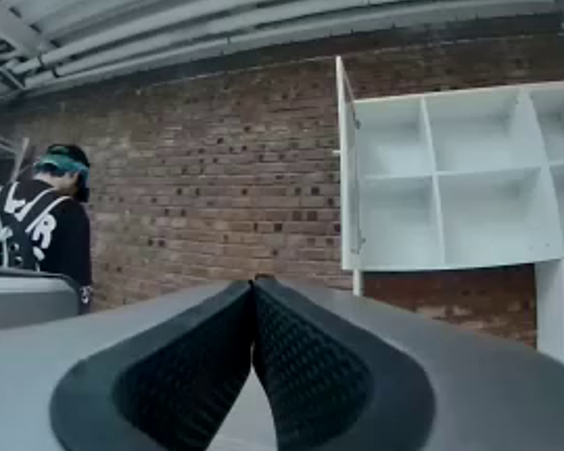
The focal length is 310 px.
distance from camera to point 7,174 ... 2.08 m.
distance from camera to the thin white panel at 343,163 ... 0.86 m.
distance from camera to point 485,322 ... 1.25 m.
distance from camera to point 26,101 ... 2.38 m.
